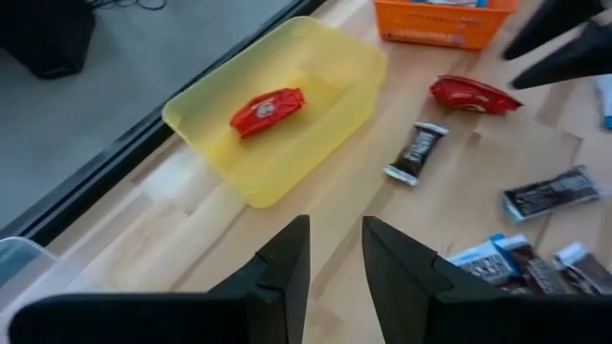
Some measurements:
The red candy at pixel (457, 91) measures 29mm across.
